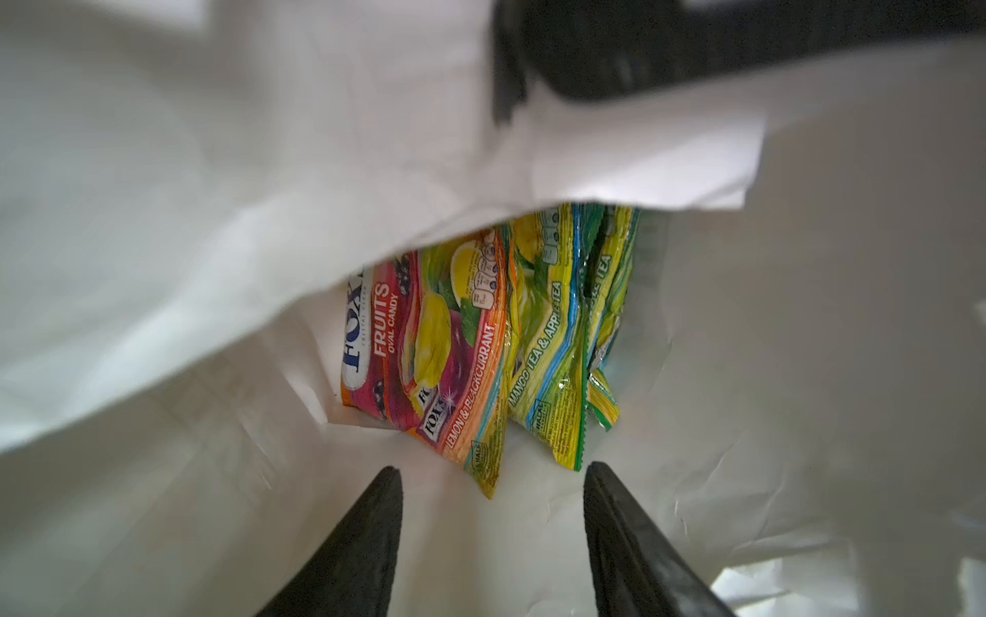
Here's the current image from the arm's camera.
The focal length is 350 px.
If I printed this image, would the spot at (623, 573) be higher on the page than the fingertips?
no

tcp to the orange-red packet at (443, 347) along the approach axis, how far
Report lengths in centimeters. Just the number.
9.4

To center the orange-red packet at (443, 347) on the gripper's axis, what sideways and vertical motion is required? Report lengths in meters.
0.025 to the left / 0.022 down

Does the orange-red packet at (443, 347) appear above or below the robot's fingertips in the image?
above

